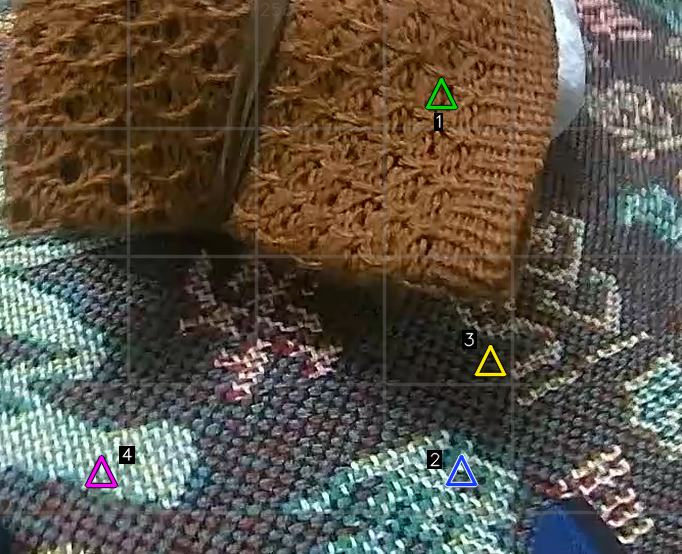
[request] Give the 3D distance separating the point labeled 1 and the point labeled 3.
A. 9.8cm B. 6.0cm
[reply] B
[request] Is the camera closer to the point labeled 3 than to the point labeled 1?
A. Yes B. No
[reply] B
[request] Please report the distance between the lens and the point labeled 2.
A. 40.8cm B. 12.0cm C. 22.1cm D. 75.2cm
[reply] B
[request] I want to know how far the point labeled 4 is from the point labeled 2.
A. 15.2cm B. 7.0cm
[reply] B
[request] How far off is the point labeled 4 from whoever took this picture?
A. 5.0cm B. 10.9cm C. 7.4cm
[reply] B
